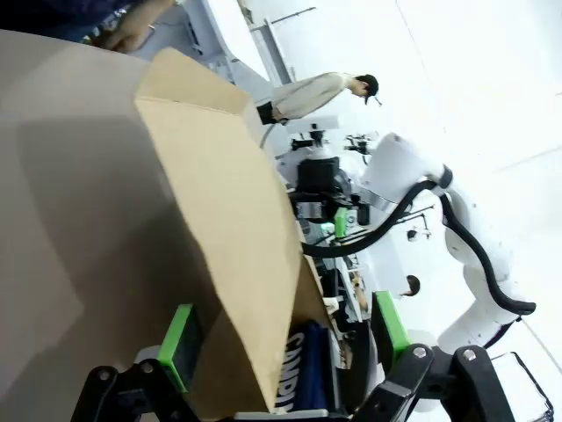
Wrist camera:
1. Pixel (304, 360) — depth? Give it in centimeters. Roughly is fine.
31 centimeters
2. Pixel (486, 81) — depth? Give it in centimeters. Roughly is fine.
317 centimeters
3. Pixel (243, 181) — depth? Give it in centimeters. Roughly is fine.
23 centimeters
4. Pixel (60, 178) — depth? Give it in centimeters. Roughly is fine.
16 centimeters
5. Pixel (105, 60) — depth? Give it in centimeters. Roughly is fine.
23 centimeters
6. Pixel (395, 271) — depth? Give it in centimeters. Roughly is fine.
250 centimeters
